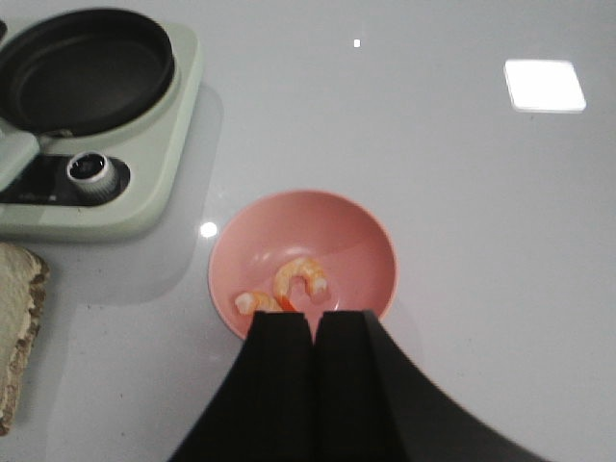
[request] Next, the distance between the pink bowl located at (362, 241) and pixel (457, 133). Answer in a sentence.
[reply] My estimate is 19.2 cm.
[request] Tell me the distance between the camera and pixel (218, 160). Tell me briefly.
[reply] Approximately 47.2 cm.
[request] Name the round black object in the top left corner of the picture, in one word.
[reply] Pan
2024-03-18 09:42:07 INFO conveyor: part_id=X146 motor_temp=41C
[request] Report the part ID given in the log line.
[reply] The part ID is X146.
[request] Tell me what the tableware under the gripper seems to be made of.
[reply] It seems to be made of plastic.
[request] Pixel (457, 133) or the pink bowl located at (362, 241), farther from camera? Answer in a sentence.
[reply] That's pixel (457, 133).
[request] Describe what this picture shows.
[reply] A black gripper reaches over a pale tabletop towards a pink bowl holding a couple of shrimp, with a black pan on a light-coloured stove and a piece of bread at the left.
